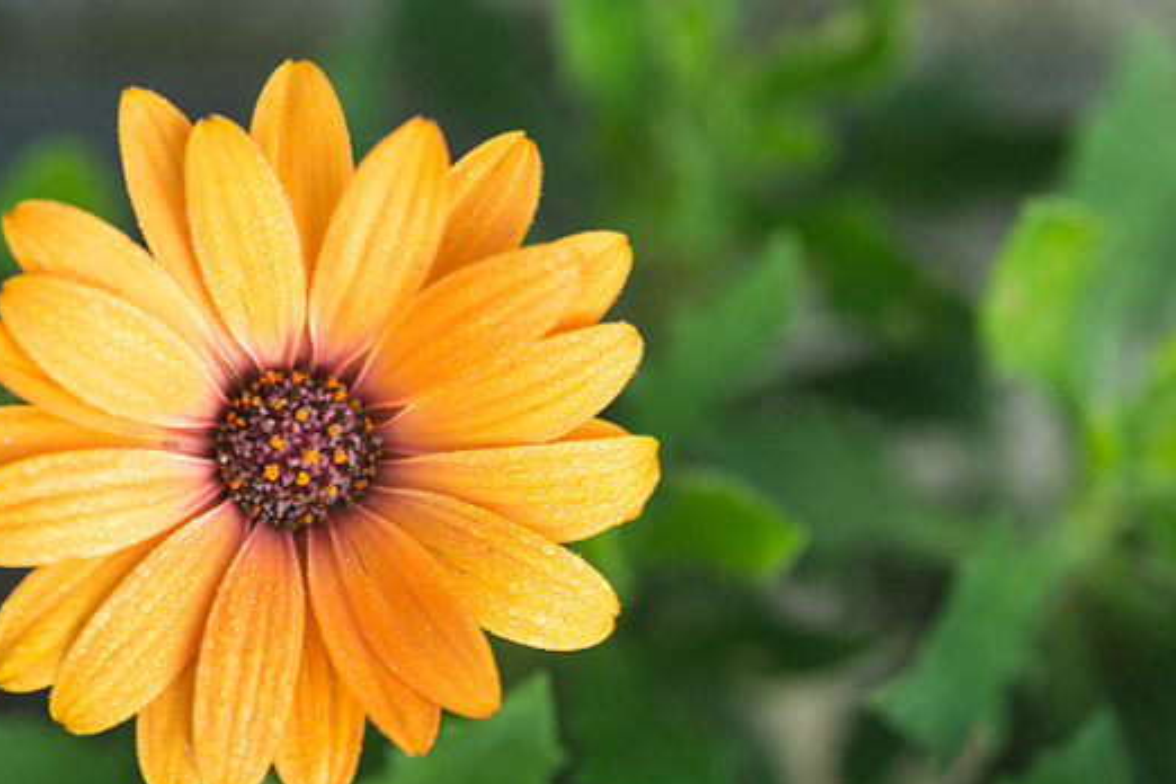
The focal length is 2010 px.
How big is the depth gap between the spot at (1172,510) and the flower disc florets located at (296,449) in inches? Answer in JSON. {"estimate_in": 2.0}
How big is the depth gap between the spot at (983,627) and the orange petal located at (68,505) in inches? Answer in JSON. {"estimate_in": 2.1}
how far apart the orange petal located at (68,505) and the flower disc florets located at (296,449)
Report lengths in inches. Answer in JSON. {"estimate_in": 1.0}
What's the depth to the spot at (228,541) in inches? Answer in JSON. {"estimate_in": 6.5}
